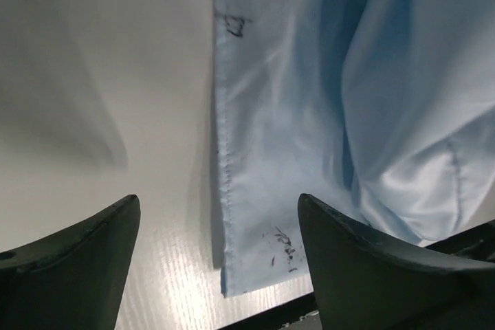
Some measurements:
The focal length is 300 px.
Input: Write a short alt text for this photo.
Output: Two dark gripper fingers reach toward a light blue cloth with dark markings on a pale surface.
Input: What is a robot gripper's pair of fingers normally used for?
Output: They are used to grasp, hold and move objects.
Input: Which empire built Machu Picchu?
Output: The Inca Empire
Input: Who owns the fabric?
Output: The photo can't show who owns the fabric, so I can't tell.
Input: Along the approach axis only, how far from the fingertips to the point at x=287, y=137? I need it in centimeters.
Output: ~4.6cm
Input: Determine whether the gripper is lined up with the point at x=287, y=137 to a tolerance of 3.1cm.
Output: nope
